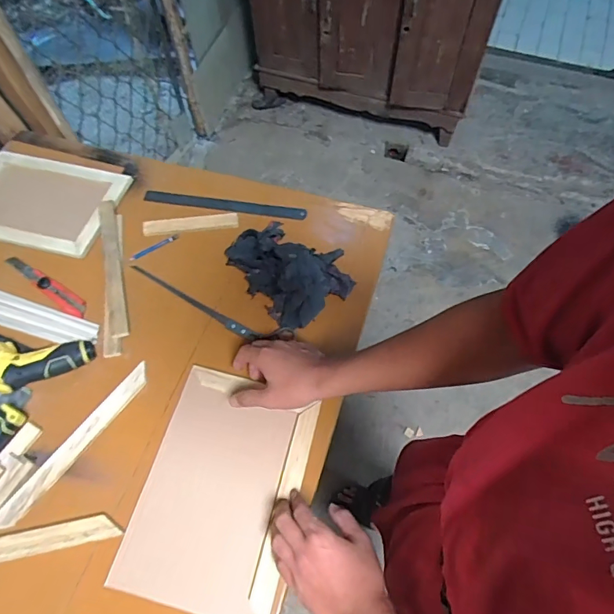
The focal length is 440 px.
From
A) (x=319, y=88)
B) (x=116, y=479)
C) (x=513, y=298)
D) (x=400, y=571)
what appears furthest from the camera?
(x=319, y=88)

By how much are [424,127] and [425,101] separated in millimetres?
190

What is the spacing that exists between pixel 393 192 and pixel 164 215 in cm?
128.7

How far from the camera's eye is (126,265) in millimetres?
768

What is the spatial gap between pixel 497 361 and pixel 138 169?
0.78 meters

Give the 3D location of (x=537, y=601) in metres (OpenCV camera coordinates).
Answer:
(0.139, 0.178, 0.265)

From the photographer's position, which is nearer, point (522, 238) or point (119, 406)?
point (119, 406)

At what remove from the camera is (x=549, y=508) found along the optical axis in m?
0.28

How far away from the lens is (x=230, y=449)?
2.162ft

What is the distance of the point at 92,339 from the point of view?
705 millimetres

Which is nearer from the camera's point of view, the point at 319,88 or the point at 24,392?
the point at 24,392

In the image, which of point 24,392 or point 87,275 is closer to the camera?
point 24,392

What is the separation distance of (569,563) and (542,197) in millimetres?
1998

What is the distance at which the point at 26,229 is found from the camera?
32.04 inches

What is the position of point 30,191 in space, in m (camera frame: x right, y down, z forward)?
(-0.536, -0.224, 0.848)

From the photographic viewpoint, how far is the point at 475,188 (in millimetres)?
1952

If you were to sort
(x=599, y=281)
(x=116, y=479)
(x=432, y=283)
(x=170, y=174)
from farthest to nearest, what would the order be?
1. (x=432, y=283)
2. (x=170, y=174)
3. (x=116, y=479)
4. (x=599, y=281)

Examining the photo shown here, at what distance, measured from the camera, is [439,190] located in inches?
76.14

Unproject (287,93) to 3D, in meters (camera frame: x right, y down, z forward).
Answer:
(-0.092, -1.010, 2.073)

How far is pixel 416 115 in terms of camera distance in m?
1.95

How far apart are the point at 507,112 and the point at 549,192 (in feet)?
1.51

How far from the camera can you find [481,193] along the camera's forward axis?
193.8 cm

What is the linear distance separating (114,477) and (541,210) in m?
1.91
